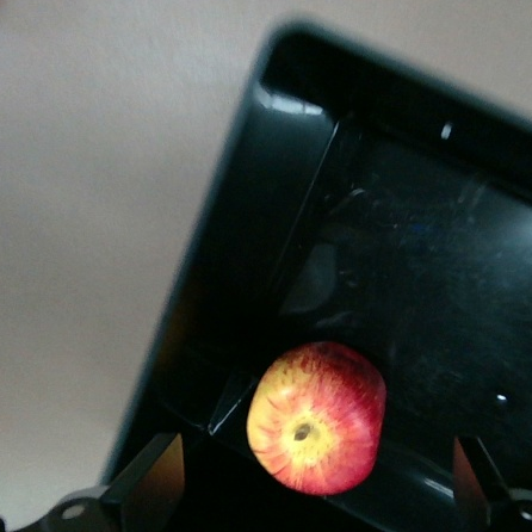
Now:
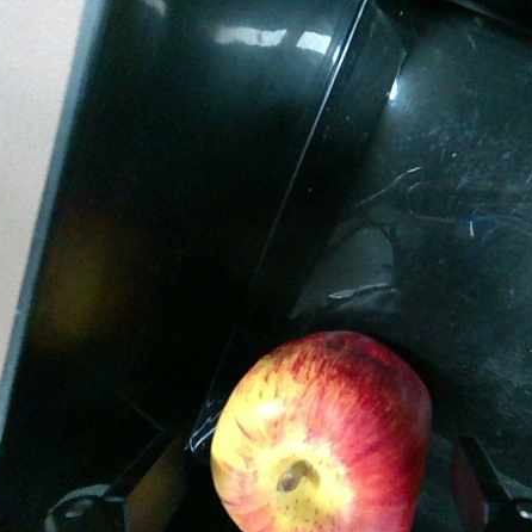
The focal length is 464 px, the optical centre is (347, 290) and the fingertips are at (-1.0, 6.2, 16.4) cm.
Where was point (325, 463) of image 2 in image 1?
[324, 421]
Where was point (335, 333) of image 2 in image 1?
[321, 342]
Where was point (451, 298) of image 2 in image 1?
[396, 318]
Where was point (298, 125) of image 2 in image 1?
[302, 186]
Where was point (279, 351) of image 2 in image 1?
[289, 355]
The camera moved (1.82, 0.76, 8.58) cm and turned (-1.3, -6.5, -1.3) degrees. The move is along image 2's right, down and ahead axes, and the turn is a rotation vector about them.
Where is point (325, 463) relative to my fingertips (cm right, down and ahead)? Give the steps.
Same point in image 1: (324, 421)
Lens distortion: small
With the camera's turn undone = (324, 421) rotated by (1.3, 6.5, 1.3) degrees = (374, 410)
Shift in y = 410 − 463 = -53 px
Pixels from centre = 410 − 290 = 120 px
Depth = (focal length × move down − pixels from centre × move ahead) ÷ shift = (464 × 0.76 − 120 × 8.58) ÷ (-53) = (352.64 − 1029.6) ÷ (-53) = -676.96 ÷ (-53) = 12.8 cm
Right of the camera = (x − centre x) × depth ÷ focal length = (325 − 347) × 12.8 ÷ 464 = -0.6 cm
Down from the camera = (y − centre y) × depth ÷ focal length = (463 − 290) × 12.8 ÷ 464 = 4.8 cm
Offset = (right, down, depth) − fingertips = (-0.6, 4.8, 12.8) − (-1.0, 6.2, 16.4) = (0.4, -1.4, -3.6) cm
Between the fingers? maybe
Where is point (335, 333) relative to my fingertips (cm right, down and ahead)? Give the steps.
Same point in image 1: (321, 342)
Lens distortion: small
With the camera's turn undone = (321, 342) rotated by (1.3, 6.5, 1.3) degrees = (373, 331)
Shift in x = 373 − 335 = 38 px
Pixels from centre = 373 − 347 = 26 px
Depth = (focal length × move right − pixels from centre × move ahead) ÷ shift = (464 × 1.82 − 26 × 8.58) ÷ 38 = (844.48 − 223.08) ÷ 38 = 621.4 ÷ 38 = 16.4 cm
Right of the camera = (x − centre x) × depth ÷ focal length = (335 − 347) × 16.4 ÷ 464 = -0.4 cm
Down from the camera = (y − centre y) × depth ÷ focal length = (333 − 290) × 16.4 ÷ 464 = 1.5 cm
Offset = (right, down, depth) − fingertips = (-0.4, 1.5, 16.4) − (-1.0, 6.2, 16.4) = (0.6, -4.7, 0.0) cm
Between the fingers? no
